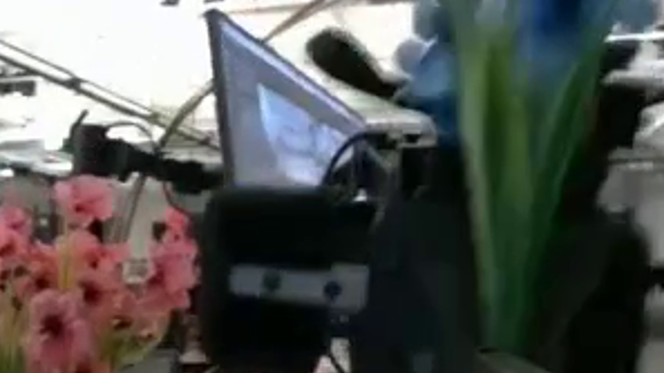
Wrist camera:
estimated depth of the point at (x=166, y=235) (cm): 38.1
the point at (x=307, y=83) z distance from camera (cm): 120.0
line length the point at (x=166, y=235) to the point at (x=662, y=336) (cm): 25.1
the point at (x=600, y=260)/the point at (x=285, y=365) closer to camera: point at (x=600, y=260)
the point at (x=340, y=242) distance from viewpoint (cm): 22.7
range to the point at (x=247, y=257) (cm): 23.0
